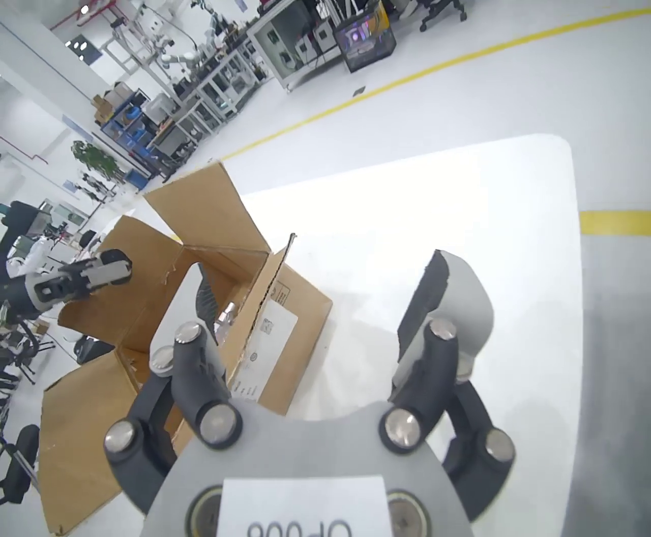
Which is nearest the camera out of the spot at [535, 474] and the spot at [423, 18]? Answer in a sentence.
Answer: Between the spot at [535, 474] and the spot at [423, 18], the lens is nearest to the spot at [535, 474].
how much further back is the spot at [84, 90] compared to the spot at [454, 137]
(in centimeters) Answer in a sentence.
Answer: The distance from the camera to the spot at [84, 90] exceeds that to the spot at [454, 137] by 333.3 cm.
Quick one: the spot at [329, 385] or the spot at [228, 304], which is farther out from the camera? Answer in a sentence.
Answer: Comparing the spot at [329, 385] and the spot at [228, 304], the more distant object is the spot at [228, 304].
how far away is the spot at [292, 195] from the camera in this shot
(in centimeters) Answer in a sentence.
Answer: The spot at [292, 195] lies at roughly 68.2 cm from the camera.
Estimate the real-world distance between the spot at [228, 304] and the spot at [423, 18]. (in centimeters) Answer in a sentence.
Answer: A straight line from the spot at [228, 304] to the spot at [423, 18] would be 348.5 cm long.
